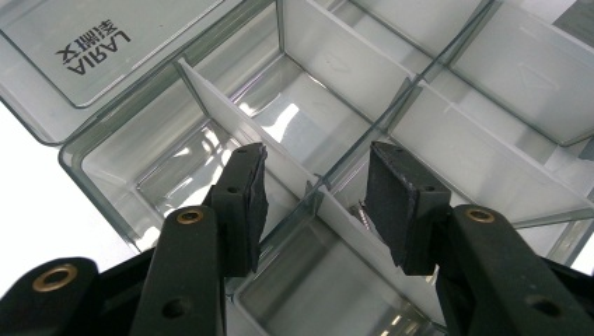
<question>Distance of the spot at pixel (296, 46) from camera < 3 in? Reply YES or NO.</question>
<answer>NO.</answer>
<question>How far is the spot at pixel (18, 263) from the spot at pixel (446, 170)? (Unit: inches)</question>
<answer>About 7.0 in.</answer>
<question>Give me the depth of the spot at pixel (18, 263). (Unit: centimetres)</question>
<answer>About 12.2 cm.</answer>
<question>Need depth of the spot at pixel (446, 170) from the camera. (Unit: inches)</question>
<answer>About 4.9 in.</answer>
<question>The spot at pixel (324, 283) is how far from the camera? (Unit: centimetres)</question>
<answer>About 11.8 cm.</answer>
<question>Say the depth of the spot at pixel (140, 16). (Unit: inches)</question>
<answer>About 4.7 in.</answer>
